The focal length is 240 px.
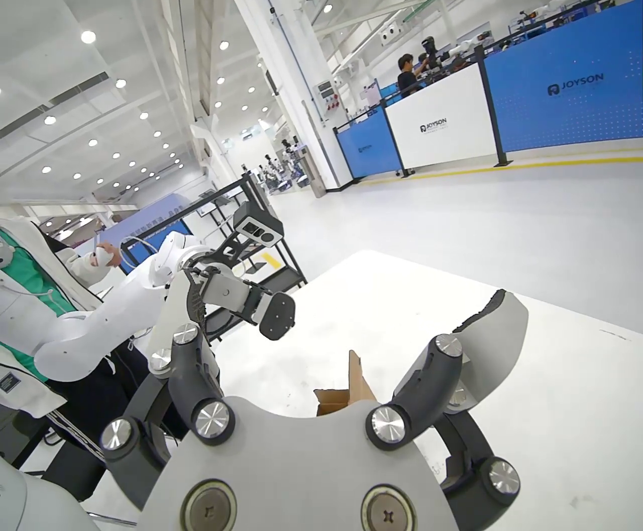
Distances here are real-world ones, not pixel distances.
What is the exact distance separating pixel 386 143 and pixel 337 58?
3172 millimetres

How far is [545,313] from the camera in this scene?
35.2 centimetres

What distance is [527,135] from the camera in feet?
6.513

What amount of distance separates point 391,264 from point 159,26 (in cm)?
474.0

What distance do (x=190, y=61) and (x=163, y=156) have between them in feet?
6.689

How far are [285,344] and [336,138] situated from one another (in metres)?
4.018

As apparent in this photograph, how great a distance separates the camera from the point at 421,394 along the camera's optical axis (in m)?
0.064

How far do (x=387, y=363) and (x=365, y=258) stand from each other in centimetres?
39.8

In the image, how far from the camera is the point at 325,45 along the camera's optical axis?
16.117 ft

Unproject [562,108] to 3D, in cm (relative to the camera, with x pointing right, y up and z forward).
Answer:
(195.7, 114.4, 168.2)

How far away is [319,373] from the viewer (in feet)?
1.552

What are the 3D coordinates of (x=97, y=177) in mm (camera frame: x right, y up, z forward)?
(-4304, 1574, 4758)

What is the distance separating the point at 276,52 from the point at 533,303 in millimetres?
3891

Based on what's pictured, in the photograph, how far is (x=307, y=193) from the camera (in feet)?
17.215

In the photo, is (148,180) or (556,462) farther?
(148,180)

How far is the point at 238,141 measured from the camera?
16.789 feet

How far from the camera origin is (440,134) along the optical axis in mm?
2679

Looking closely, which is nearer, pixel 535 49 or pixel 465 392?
pixel 465 392

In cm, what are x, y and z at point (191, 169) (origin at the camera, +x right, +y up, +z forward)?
(-263.7, 189.0, 532.2)

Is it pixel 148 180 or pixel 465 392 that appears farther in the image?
pixel 148 180

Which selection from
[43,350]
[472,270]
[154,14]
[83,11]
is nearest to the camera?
[43,350]

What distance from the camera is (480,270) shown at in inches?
53.65

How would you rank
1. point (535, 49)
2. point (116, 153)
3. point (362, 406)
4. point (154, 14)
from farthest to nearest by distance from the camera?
1. point (116, 153)
2. point (154, 14)
3. point (535, 49)
4. point (362, 406)
